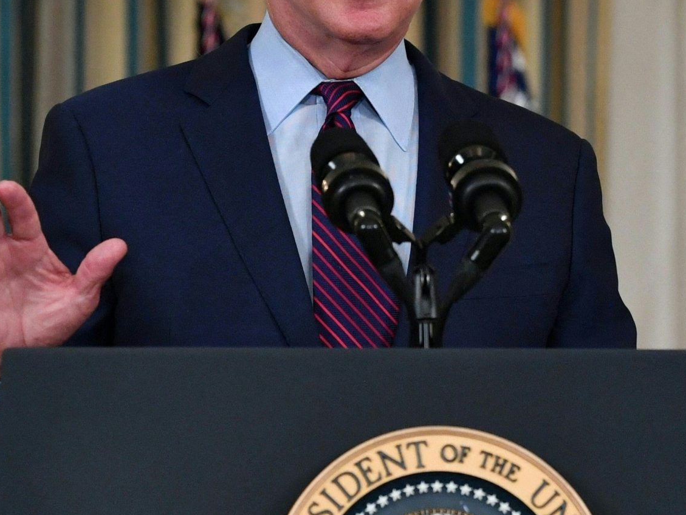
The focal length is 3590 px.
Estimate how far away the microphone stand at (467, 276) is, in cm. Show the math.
Opposite edges: (499, 213), (413, 343)
True size across the view ≈ 12.5 cm
Apparent size = √((499 − 413)² + (343 − 213)²) = 156 px
Distance from the camera = focal length × true size / apparent size = 3590 × 12.5 / 156 = 287.7 cm
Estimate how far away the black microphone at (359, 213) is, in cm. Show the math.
Opposite edges: (334, 126), (400, 300)
True size across the view ≈ 14.8 cm
Apparent size = √((400 − 334)² + (300 − 126)²) = 186 px
Distance from the camera = focal length × true size / apparent size = 3590 × 14.8 / 186 = 285.7 cm
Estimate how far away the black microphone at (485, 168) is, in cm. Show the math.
Opposite edges: (455, 121), (482, 229)
True size across the view ≈ 9.0 cm
Apparent size = √((482 − 455)² + (229 − 121)²) = 111 px
Distance from the camera = focal length × true size / apparent size = 3590 × 9.0 / 111 = 291.1 cm
